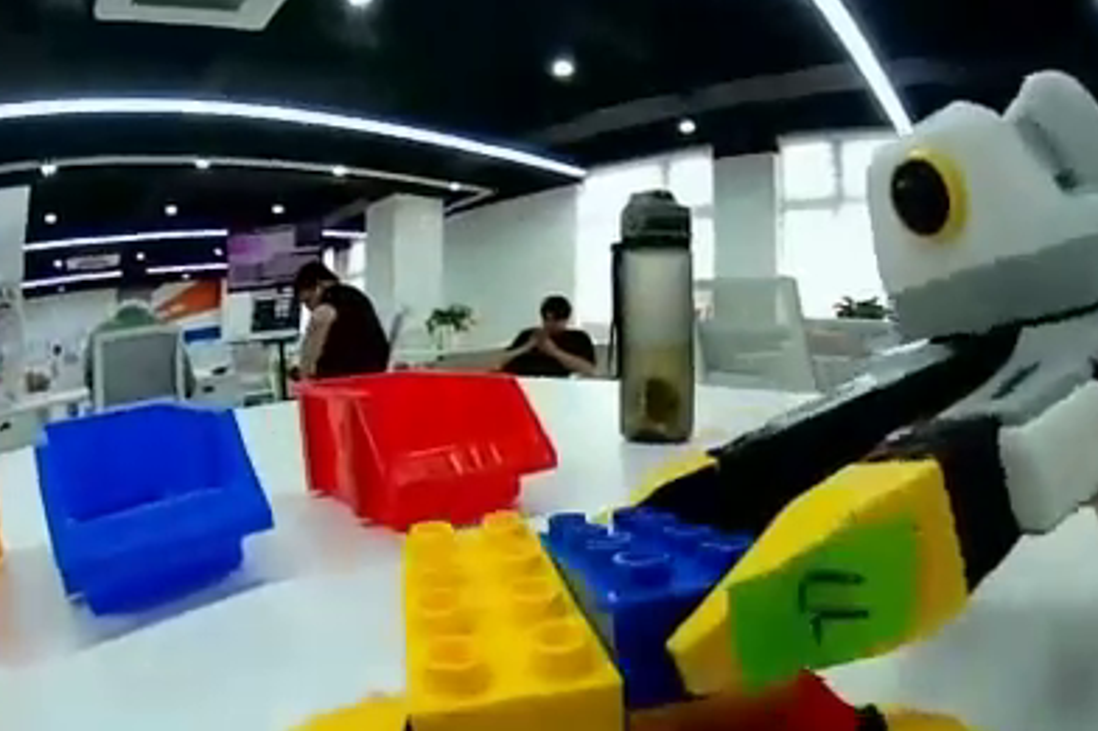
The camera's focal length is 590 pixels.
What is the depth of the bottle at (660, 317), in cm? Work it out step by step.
Physical size ≈ 7.4 cm
Endpoints: (614, 317), (693, 317)
Size in pixels = 693 − 614 = 79 px
Depth = focal length × physical size / size in pixels = 590 × 7.4 / 79 = 55.3 cm
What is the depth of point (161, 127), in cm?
286.5
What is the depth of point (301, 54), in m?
2.667
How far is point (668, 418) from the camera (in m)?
0.556
